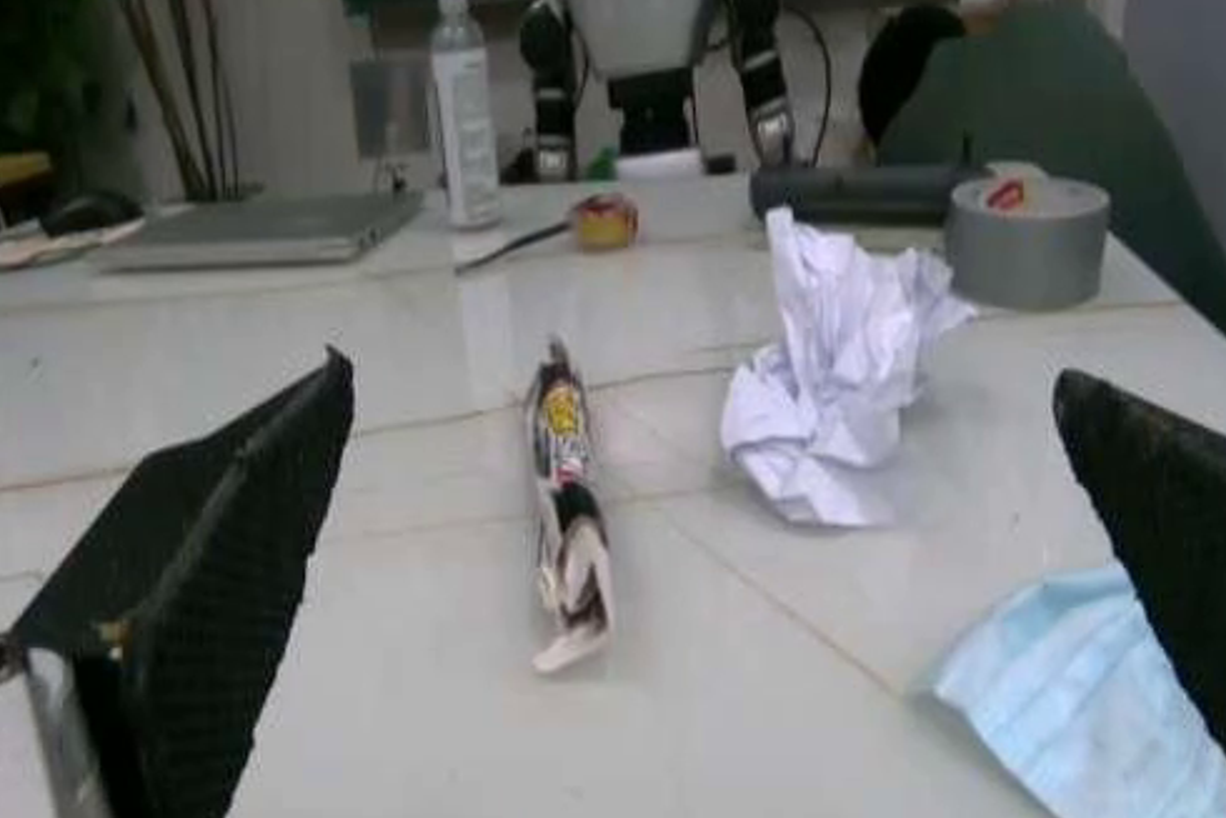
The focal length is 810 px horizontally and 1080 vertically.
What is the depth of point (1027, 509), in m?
0.37
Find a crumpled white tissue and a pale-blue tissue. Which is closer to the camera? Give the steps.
Crumpled white tissue: at (836, 381), depth ≈ 43.1 cm
Pale-blue tissue: at (1072, 729), depth ≈ 26.4 cm
Compare the depths: 26.4 < 43.1
Answer: pale-blue tissue
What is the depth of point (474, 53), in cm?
80.0
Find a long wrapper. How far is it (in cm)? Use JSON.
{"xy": [566, 494], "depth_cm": 34.8}
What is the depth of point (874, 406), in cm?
39.1
